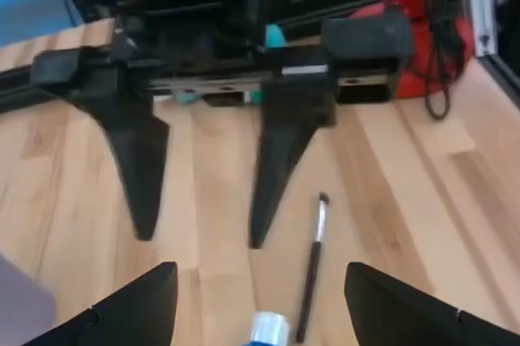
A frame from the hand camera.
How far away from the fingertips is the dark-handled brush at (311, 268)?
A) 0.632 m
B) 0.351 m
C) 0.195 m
C
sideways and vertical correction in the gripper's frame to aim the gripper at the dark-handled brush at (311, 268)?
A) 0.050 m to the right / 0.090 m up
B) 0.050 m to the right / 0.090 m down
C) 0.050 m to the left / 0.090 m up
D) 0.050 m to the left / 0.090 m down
B
